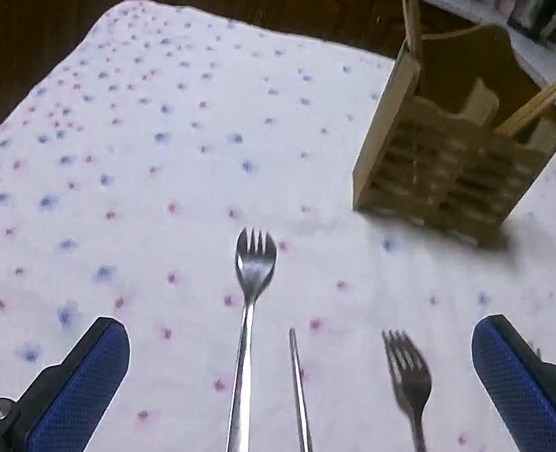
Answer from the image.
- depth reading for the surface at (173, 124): 40.4 centimeters
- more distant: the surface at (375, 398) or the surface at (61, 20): the surface at (61, 20)
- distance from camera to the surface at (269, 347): 26.6 centimeters
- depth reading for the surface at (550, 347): 31.8 centimeters
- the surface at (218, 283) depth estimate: 29.1 centimeters
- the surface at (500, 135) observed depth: 30.4 centimeters
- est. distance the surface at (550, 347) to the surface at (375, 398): 19.3 centimeters
